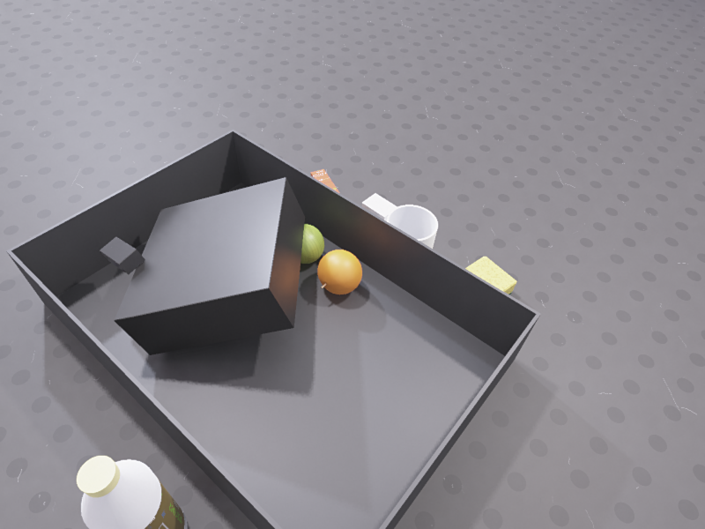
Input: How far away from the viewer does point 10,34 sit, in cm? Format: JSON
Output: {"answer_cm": 132.0}
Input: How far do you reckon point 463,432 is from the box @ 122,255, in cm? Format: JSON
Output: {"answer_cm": 52.5}
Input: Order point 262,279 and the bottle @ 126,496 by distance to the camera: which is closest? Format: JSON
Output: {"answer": "bottle @ 126,496"}
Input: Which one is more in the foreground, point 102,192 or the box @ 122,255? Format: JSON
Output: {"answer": "box @ 122,255"}
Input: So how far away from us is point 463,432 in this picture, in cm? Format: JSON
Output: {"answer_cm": 65.3}
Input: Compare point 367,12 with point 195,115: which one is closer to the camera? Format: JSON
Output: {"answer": "point 195,115"}
